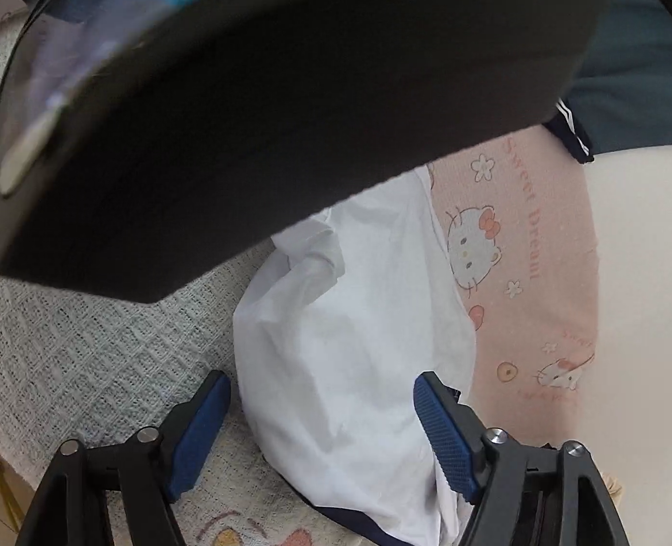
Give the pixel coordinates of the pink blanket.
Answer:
[532,297]

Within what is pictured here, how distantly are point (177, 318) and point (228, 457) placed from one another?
0.232 feet

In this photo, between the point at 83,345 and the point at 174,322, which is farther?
the point at 174,322

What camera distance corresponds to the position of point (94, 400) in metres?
0.077

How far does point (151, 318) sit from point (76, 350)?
0.126 feet

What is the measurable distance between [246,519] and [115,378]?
9.4cm

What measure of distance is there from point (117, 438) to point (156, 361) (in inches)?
1.54

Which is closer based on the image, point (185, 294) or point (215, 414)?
point (215, 414)

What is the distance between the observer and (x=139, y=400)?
0.305 ft

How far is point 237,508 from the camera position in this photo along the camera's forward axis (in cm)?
10.4

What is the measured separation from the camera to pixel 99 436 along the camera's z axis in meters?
0.073

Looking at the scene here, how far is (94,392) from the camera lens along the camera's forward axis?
78 mm

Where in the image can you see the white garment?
[352,345]

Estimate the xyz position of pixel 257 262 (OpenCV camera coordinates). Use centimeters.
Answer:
(-4.5, -0.6, 16.9)

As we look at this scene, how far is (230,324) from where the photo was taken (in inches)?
5.65

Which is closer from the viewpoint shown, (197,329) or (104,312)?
(104,312)

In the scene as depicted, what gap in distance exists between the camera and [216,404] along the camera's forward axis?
0.313 feet

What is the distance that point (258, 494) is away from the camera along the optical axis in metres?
0.117

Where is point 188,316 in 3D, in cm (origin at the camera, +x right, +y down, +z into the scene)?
(-6.9, 2.0, 12.6)
